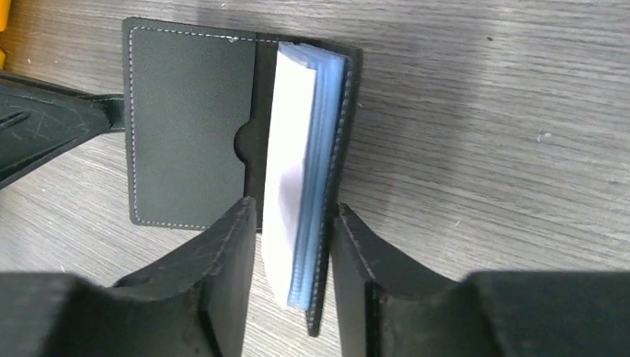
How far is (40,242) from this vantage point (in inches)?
14.01

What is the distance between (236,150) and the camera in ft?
0.619

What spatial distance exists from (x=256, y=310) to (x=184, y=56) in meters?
0.155

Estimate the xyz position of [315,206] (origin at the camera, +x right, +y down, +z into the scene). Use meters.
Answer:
(0.000, 0.009, 0.131)

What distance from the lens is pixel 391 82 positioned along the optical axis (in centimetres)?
16.9

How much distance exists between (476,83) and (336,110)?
0.067 m

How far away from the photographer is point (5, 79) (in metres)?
0.173

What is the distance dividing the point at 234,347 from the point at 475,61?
130 millimetres

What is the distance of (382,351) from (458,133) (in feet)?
0.394

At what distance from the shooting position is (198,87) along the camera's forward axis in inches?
6.91

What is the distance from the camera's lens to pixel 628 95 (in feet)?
0.438

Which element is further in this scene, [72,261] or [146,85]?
[72,261]

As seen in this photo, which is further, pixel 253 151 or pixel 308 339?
pixel 308 339

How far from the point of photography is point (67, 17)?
25.6cm

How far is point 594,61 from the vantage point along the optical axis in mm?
135

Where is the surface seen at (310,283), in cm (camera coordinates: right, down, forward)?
(-0.2, 3.7, 14.1)

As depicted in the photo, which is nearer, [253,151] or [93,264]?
[253,151]

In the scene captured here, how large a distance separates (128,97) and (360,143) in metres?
0.108

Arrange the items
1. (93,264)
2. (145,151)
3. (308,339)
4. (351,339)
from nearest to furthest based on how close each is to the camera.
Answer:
(351,339) < (145,151) < (308,339) < (93,264)

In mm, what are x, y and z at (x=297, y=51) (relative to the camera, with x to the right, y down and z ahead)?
(-6, -44, 136)

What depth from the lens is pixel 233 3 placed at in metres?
0.194

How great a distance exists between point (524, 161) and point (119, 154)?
244mm

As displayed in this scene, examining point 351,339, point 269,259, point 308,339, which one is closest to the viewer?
point 351,339
